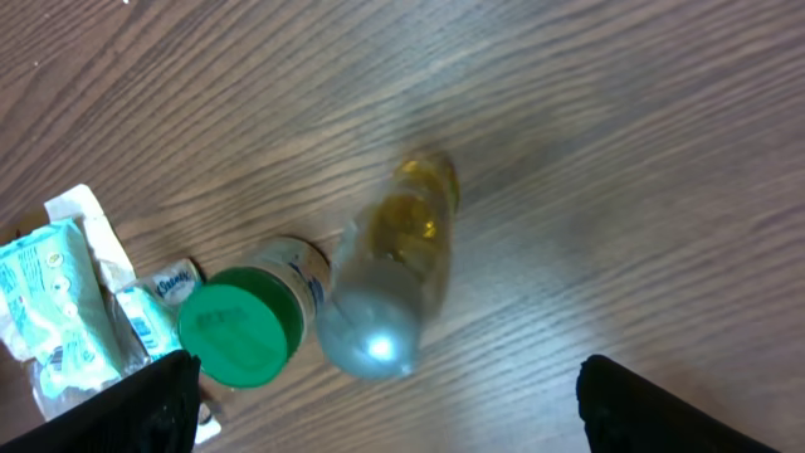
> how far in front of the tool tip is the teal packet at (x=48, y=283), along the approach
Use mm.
172 millimeters more.
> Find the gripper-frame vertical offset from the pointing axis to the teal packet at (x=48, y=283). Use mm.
You'd move 88 millimeters down.
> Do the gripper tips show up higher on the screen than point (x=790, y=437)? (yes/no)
Yes.
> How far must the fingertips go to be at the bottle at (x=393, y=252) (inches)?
Distance is 1.8 inches.
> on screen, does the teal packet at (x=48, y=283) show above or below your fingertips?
In the shot, the teal packet at (x=48, y=283) is above the fingertips.
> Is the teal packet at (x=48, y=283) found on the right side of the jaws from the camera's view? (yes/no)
No
